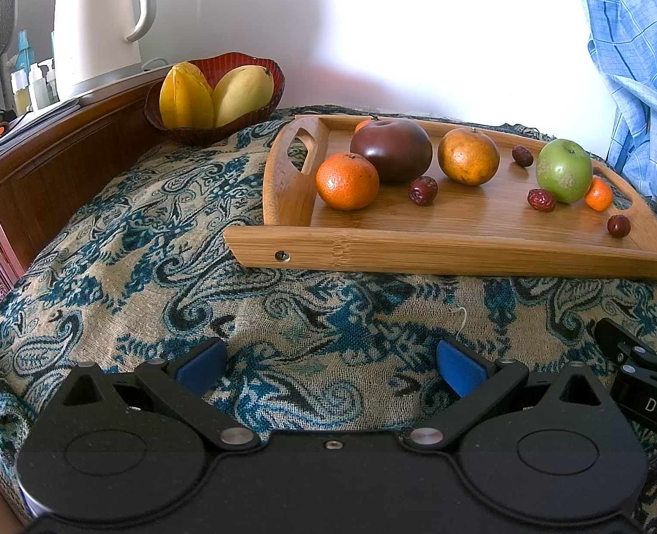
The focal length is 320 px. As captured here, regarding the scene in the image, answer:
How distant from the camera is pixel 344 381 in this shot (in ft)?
0.433

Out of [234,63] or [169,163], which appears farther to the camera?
[234,63]

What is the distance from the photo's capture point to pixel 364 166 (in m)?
0.203

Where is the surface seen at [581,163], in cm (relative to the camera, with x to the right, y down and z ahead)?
(22.3, -9.1, 20.9)

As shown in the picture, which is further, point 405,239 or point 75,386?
point 405,239

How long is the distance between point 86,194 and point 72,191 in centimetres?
2.5

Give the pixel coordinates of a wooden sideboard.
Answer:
(53, 164)

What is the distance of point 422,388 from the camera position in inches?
5.21

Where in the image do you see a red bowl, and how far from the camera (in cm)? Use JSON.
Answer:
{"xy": [192, 132], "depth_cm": 37.4}

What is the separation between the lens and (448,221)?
0.213 metres

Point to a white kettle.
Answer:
[97,39]

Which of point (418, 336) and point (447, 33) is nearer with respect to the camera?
point (418, 336)

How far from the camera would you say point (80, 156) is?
320mm

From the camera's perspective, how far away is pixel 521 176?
0.928 ft

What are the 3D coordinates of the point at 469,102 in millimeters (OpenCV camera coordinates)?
(297, -347, 574)

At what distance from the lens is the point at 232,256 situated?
193mm

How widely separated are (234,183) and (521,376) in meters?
0.257

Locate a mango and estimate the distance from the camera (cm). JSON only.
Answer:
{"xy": [242, 95], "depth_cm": 37.1}

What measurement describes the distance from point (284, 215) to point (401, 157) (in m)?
0.104

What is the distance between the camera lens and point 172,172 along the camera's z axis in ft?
1.042

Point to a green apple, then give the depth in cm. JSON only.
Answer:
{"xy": [564, 171], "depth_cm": 21.6}

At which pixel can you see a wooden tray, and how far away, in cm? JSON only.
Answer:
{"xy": [422, 251], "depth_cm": 16.8}

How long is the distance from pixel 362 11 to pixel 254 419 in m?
0.673
